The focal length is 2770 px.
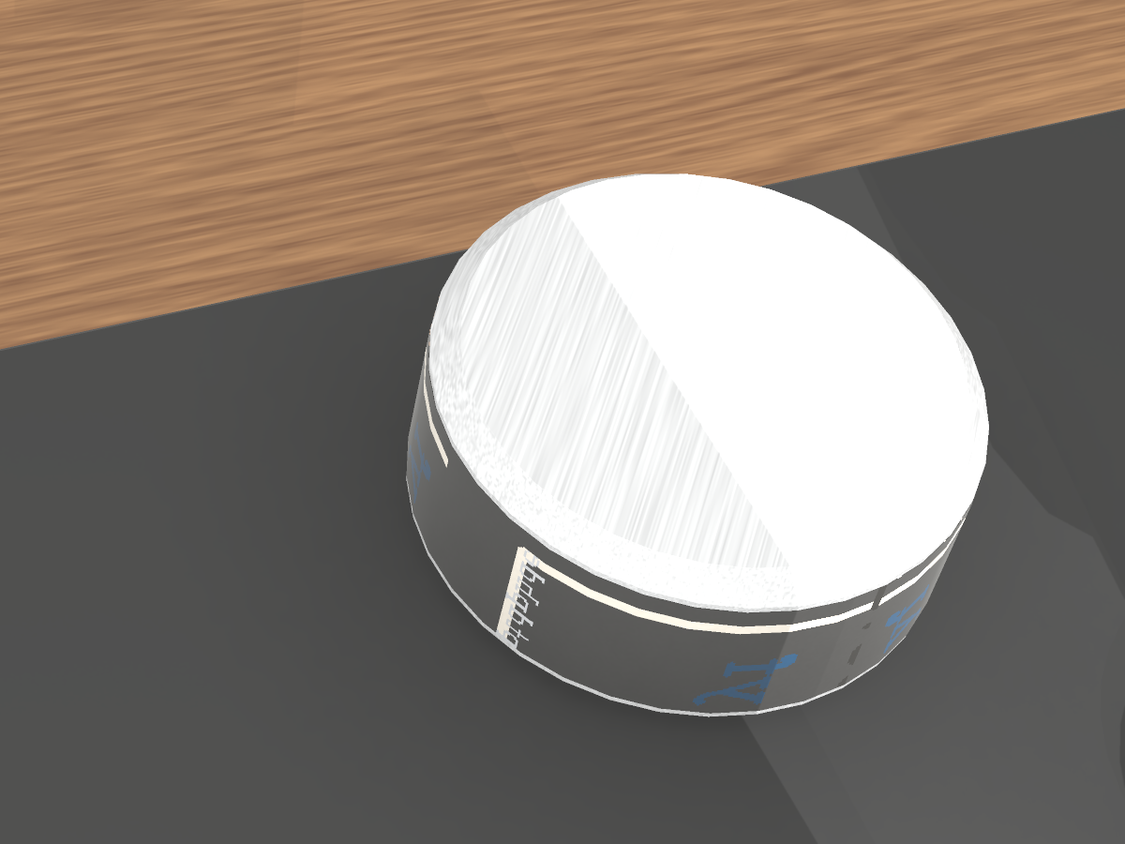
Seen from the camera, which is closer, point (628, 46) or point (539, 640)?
point (539, 640)

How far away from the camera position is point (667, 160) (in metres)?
1.785

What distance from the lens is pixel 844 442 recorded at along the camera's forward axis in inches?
15.87

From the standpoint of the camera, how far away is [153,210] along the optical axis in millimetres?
1680

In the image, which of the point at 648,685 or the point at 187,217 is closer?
the point at 648,685

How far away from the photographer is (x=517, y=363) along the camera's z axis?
15.83 inches

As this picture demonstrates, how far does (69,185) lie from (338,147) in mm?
172

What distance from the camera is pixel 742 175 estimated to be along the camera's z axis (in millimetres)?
1788

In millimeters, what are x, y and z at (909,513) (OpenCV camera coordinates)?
(50, 13, 396)

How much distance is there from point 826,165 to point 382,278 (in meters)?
1.374

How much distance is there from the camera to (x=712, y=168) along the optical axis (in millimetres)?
1788

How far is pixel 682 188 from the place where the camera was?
431mm

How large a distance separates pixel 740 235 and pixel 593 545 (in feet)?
0.217

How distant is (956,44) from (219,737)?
1579mm

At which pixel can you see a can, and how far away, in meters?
(692, 443), 0.398 meters

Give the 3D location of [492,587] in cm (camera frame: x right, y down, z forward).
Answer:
(-1.0, 2.4, 40.2)

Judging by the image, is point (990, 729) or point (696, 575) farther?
point (990, 729)

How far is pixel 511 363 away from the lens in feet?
1.319
